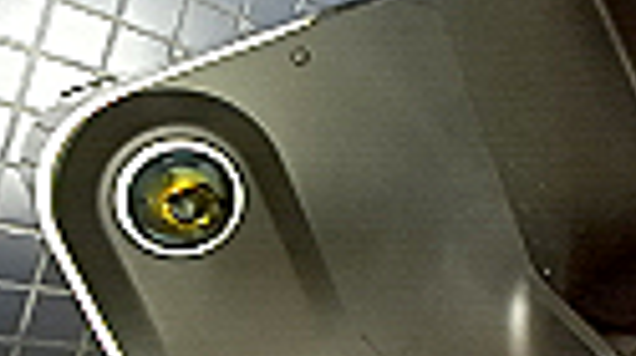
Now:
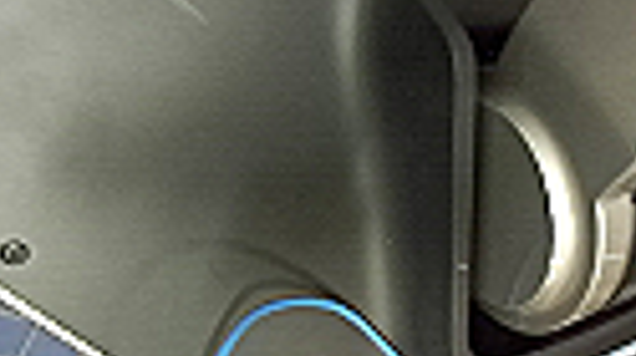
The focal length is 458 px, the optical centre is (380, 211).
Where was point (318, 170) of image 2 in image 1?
out of view
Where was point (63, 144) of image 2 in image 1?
out of view
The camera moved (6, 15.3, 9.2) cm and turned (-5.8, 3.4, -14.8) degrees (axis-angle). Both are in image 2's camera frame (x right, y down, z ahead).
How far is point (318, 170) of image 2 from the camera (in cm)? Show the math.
Match in image 1: out of view, so can't triangulate
Depth by eye ≈ 21.4 cm
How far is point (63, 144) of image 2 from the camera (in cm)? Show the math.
Match in image 1: out of view, so can't triangulate
Depth by eye ≈ 16.9 cm
